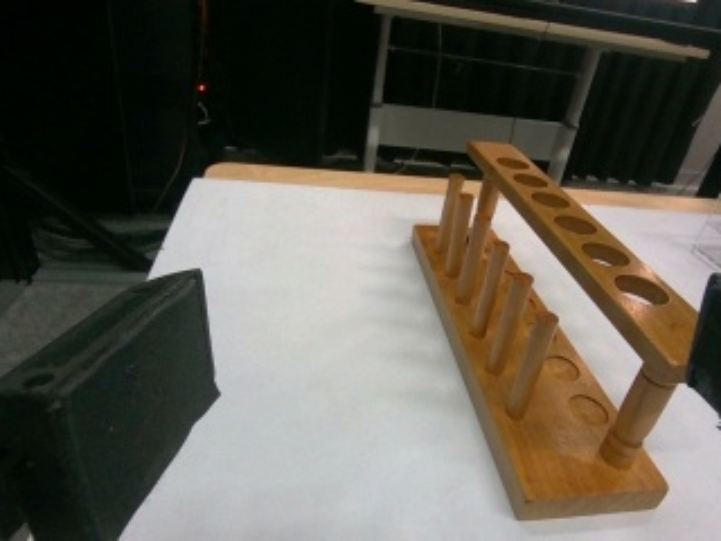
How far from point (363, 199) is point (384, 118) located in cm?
140.5

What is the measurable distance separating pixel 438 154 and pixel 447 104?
24.8 centimetres

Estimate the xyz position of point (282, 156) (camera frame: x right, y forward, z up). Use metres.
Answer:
(-0.286, 1.873, 0.428)

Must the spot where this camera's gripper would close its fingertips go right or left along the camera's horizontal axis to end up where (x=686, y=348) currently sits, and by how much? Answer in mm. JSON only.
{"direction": "right", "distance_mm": 98}

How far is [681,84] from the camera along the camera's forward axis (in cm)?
222.4

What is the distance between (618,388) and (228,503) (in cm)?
21.5

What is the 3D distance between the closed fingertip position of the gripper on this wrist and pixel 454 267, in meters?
0.212

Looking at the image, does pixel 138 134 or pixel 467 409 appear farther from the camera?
pixel 138 134

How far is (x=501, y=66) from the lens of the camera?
6.759 ft

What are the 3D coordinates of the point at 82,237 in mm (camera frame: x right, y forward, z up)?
(-715, 1328, 85)

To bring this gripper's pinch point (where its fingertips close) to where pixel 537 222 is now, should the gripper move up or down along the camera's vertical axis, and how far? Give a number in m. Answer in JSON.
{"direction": "up", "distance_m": 0.033}

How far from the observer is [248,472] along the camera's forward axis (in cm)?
20.7

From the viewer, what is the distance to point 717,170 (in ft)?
4.679

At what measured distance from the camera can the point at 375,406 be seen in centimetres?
24.3

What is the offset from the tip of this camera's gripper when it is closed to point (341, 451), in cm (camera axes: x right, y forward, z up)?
(-2.8, 10.7, -7.3)

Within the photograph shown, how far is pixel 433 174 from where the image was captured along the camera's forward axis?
2228 millimetres

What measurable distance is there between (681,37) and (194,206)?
4.264 feet

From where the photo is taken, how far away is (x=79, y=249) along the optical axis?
4.674ft

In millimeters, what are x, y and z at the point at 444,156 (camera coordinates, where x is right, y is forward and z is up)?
(409, 2319, 545)

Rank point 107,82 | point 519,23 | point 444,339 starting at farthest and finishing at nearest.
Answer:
1. point 107,82
2. point 519,23
3. point 444,339

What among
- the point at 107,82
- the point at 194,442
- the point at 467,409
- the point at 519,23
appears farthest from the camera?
the point at 107,82

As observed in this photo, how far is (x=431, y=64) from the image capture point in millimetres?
2015

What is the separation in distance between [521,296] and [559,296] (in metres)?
0.143

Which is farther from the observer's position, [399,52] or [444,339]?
[399,52]

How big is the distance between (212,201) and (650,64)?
245.3 centimetres

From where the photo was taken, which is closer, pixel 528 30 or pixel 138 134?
pixel 528 30

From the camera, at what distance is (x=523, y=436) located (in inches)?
8.47
